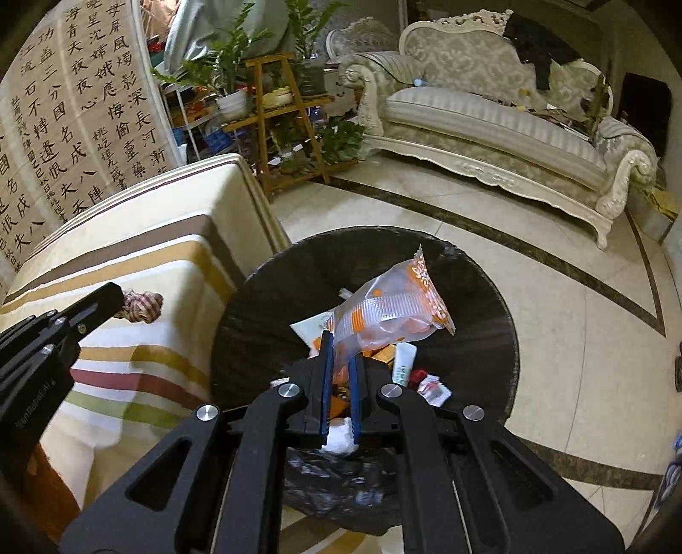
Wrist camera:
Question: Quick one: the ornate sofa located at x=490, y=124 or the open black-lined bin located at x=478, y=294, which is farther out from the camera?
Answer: ornate sofa

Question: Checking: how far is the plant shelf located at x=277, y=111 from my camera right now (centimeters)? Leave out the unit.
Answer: 101.2

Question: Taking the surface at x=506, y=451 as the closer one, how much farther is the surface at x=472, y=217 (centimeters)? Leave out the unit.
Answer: 108.8

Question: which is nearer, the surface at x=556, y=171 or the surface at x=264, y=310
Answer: surface at x=264, y=310

